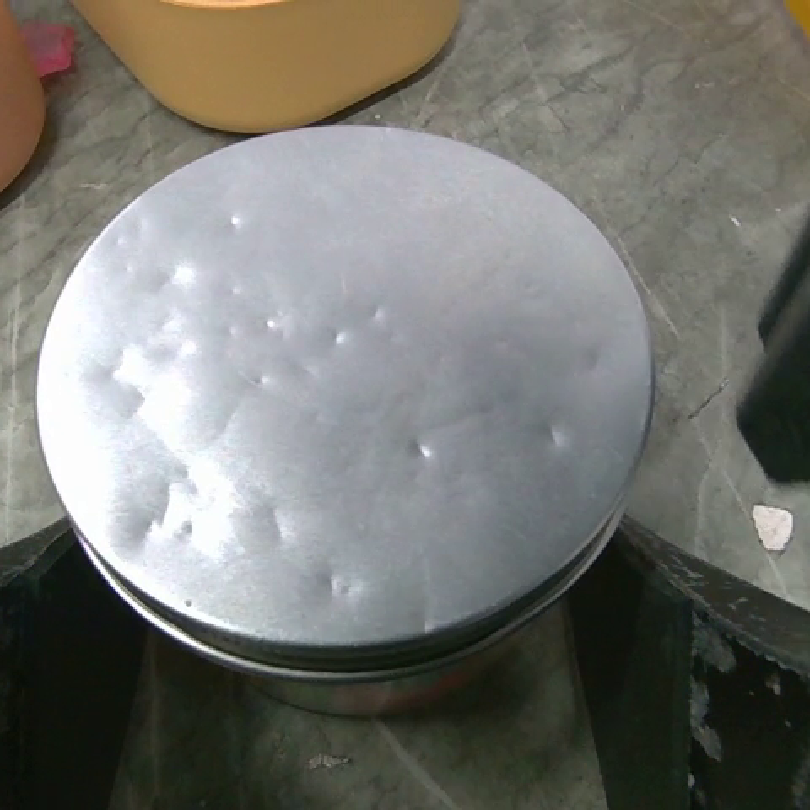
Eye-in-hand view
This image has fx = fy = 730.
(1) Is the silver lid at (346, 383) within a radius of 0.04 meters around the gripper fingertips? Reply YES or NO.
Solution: NO.
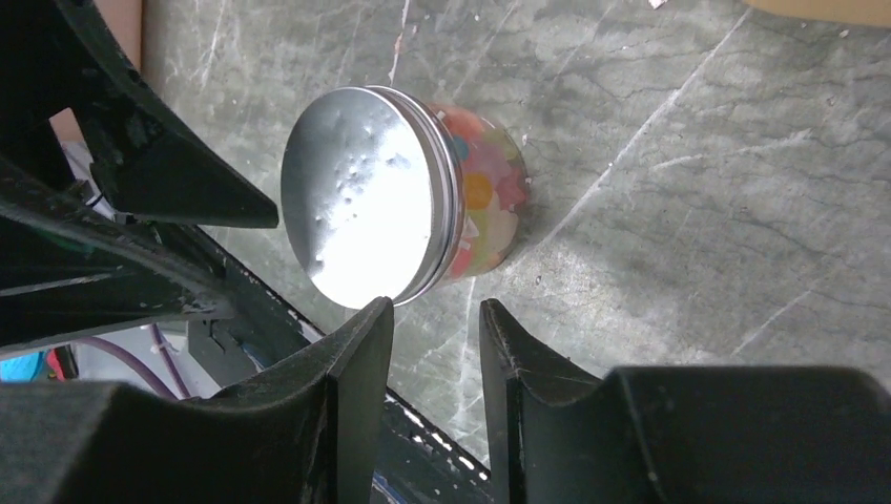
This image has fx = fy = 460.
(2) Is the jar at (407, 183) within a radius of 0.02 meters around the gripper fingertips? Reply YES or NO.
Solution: NO.
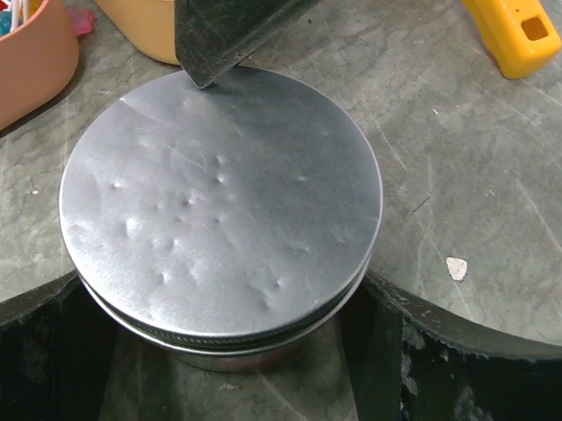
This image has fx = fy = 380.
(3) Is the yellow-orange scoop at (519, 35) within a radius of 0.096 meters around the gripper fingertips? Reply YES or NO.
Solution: NO.
